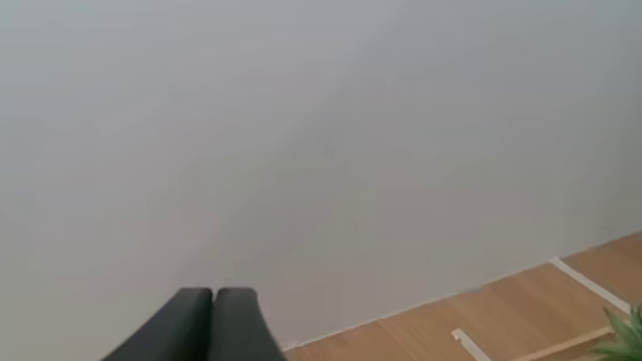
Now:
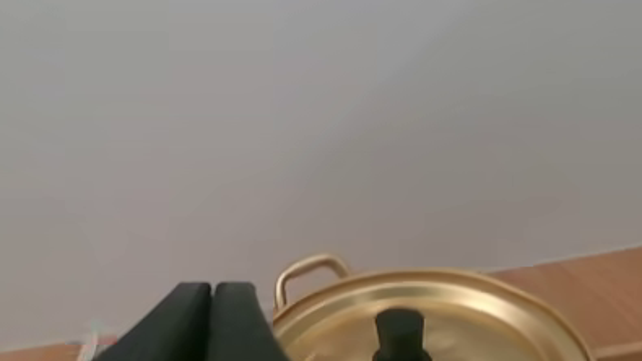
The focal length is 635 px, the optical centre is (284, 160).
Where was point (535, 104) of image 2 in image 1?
[347, 214]
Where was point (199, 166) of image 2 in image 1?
[95, 293]
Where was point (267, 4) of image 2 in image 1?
[137, 169]
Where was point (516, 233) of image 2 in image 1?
[344, 305]
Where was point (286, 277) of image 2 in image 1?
out of view
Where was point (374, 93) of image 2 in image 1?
[227, 222]
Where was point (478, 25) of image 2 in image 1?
[299, 165]
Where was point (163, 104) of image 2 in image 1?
[61, 251]
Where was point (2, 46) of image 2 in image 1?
out of view
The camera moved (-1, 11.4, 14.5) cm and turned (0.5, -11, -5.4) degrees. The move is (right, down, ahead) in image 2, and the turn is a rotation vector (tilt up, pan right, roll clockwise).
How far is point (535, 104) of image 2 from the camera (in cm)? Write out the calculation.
In image 1: (347, 214)
Lens distortion: small
With the camera's turn undone = (347, 214) rotated by (-0.5, 11, 5.4) degrees = (468, 234)
Shift in y = 234 - 104 = 130 px
Pixels from centre = 234 - 160 = 74 px
Depth = (focal length · move down - pixels from centre · move ahead) / shift = (635 · 11.4 - 74 · 14.5) / 130 = (7239 - 1073) / 130 = 6166 / 130 = 47.4 cm
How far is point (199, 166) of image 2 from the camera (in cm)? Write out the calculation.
In image 1: (95, 293)
Lens distortion: small
With the camera's turn undone = (95, 293) rotated by (-0.5, 11, 5.4) degrees = (210, 281)
Shift in y = 281 - 166 = 115 px
Pixels from centre = 281 - 160 = 121 px
Depth = (focal length · move down - pixels from centre · move ahead) / shift = (635 · 11.4 - 121 · 14.5) / 115 = (7239 - 1754.5) / 115 = 5484.5 / 115 = 47.7 cm
